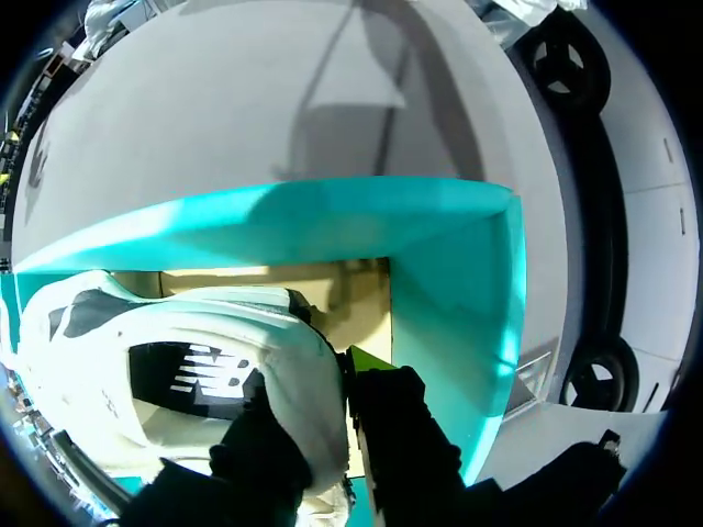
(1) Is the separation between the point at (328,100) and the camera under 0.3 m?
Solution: yes
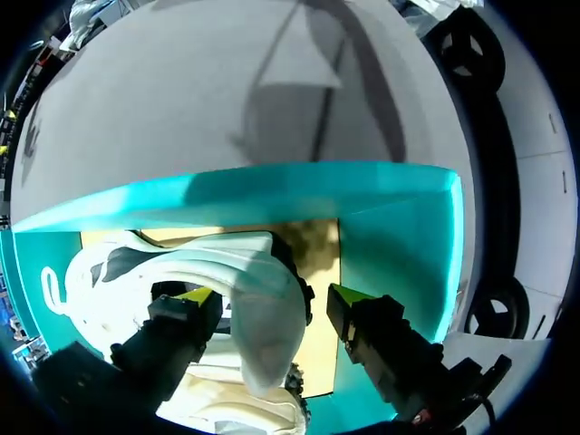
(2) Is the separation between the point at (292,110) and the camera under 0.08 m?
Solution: no
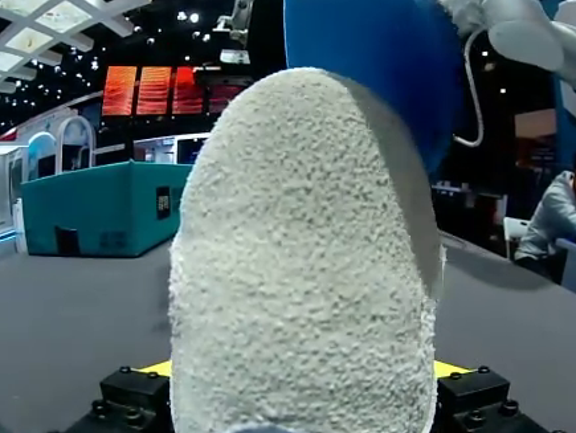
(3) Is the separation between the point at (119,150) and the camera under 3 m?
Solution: no
